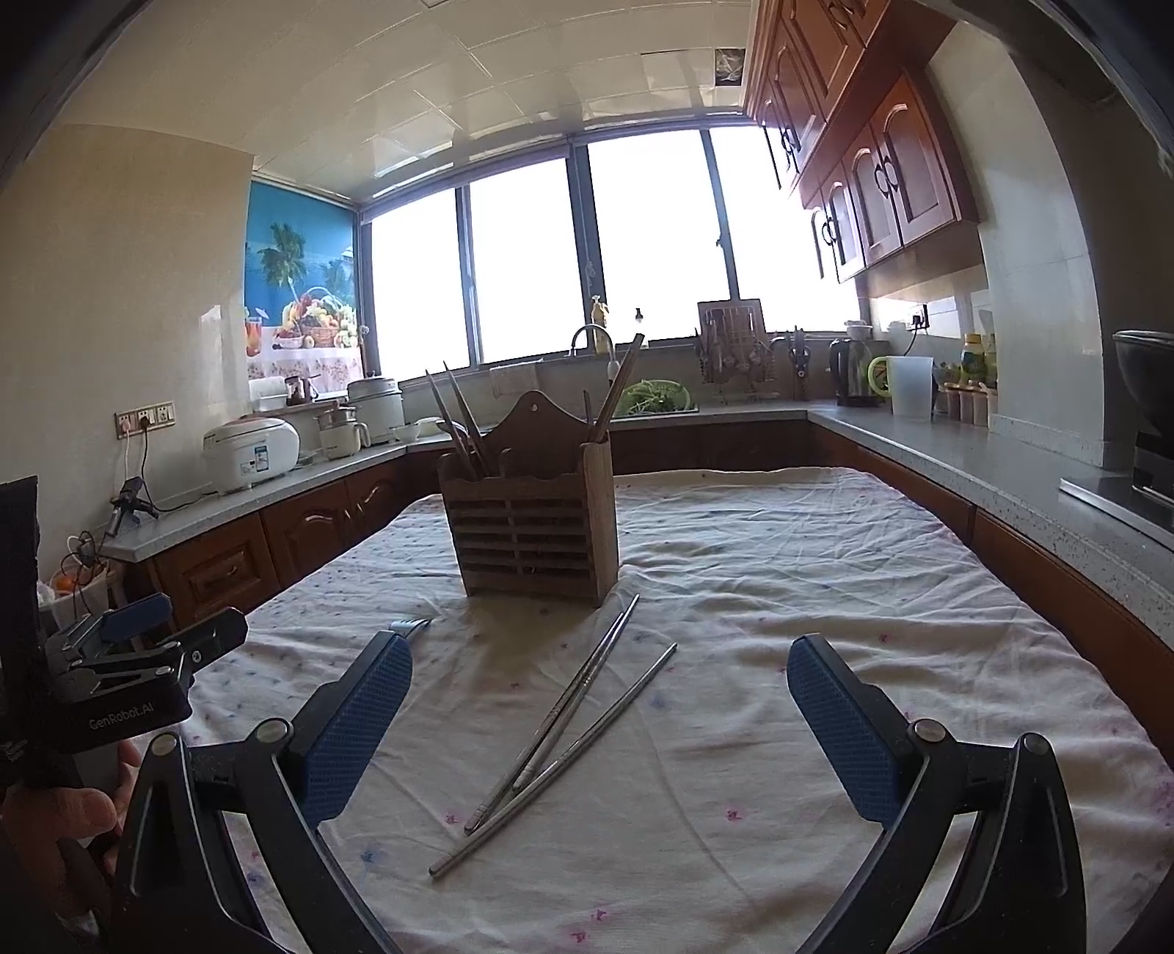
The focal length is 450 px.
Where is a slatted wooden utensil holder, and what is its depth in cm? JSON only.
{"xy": [536, 528], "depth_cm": 38.0}
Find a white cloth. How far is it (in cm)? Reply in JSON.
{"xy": [706, 826], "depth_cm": 15.8}
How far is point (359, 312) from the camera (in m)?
2.187
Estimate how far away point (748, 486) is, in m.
0.654
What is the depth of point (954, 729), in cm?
16.3
